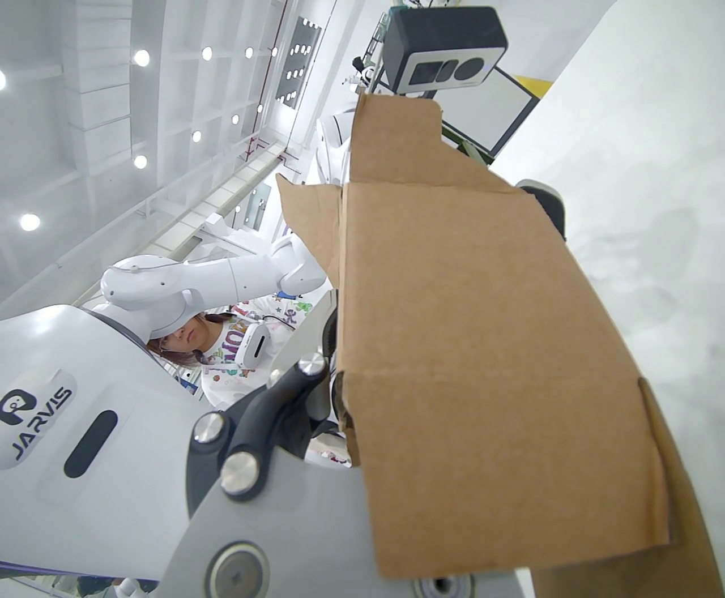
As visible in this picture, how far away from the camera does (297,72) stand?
599.5 cm

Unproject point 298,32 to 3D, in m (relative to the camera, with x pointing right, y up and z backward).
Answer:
(-1.194, 5.500, -5.531)

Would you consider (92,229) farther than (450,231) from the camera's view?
Yes

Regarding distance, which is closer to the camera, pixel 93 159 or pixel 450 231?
pixel 450 231

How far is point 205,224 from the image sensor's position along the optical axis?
5.618 meters

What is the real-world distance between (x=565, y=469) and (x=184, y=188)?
6860 millimetres

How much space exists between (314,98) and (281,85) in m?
0.947

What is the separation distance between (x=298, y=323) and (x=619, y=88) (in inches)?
37.26

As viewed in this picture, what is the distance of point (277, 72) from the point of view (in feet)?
19.867

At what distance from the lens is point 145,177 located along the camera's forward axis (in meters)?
4.619

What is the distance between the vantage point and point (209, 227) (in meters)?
5.612

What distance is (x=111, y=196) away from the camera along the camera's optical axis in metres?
4.186

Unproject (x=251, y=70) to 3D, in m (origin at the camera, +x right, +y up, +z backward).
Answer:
(-2.210, 4.653, -5.582)

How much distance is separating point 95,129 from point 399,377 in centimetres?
560.7

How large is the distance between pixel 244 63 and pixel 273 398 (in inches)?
290.45

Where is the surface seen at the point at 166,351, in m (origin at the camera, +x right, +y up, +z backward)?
(-0.596, -0.211, -0.834)

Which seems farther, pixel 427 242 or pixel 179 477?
pixel 179 477

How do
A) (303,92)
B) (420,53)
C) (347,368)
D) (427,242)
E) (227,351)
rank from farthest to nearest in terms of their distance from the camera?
1. (303,92)
2. (227,351)
3. (420,53)
4. (427,242)
5. (347,368)

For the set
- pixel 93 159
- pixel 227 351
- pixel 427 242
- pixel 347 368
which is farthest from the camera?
pixel 93 159

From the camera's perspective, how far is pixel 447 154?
10.9 cm

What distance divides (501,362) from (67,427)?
0.385 m

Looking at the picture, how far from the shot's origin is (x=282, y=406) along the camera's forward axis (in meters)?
0.070

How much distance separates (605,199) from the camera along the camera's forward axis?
0.263 metres
